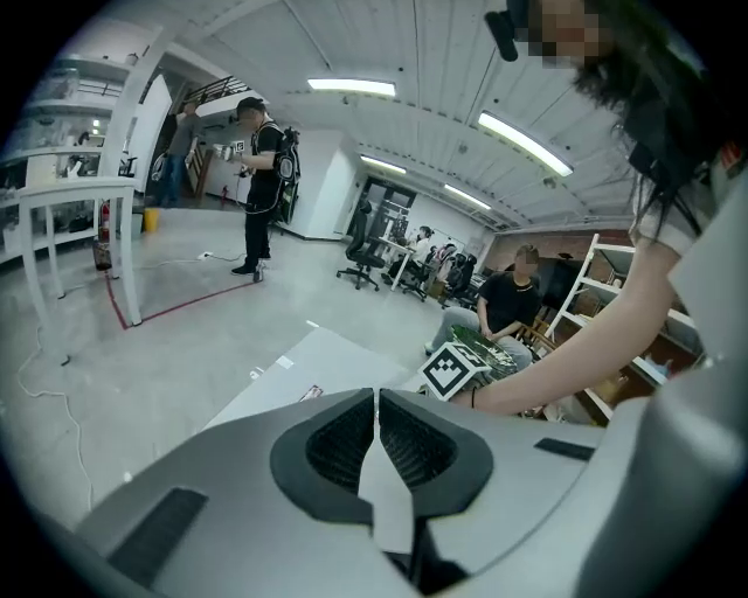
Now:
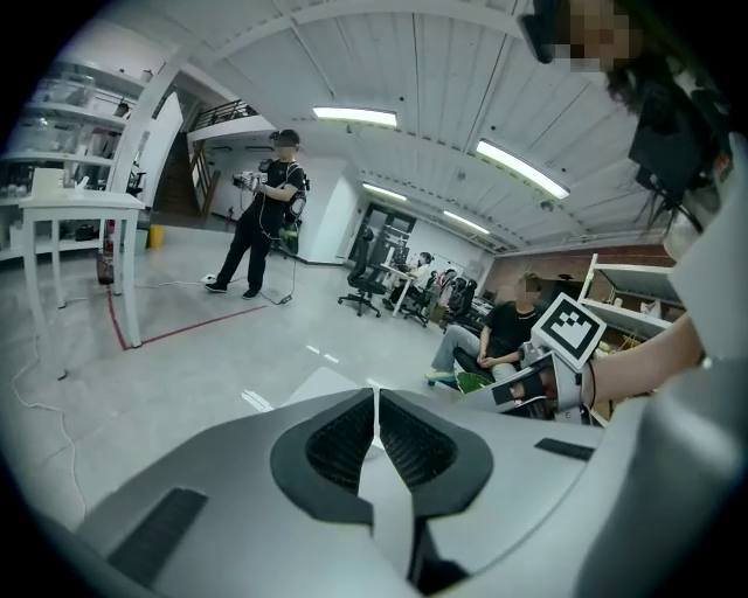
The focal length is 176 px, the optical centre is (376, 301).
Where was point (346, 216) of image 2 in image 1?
[344, 190]
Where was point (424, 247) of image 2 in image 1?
[424, 221]
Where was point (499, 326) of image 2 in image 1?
[496, 297]
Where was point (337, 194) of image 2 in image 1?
[333, 167]
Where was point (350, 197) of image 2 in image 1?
[347, 171]
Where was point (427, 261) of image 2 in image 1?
[426, 235]
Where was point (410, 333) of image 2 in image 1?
[409, 307]
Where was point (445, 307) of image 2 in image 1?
[444, 283]
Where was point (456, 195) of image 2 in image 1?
[457, 169]
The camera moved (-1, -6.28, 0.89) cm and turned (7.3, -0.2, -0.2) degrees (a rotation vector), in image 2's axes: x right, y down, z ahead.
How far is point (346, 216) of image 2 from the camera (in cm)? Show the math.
Same point in image 1: (344, 190)
Lens distortion: too large to triangulate
Estimated depth ≈ 474.3 cm
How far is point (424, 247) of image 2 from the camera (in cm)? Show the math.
Same point in image 1: (424, 221)
Lens distortion: small
Corrected for the turn = (424, 221) rotated by (-7.3, 0.2, 0.2) degrees = (423, 247)
Parallax in x = 423 − 424 = -1 px, too small to triangulate
Estimated depth ≈ 470.3 cm
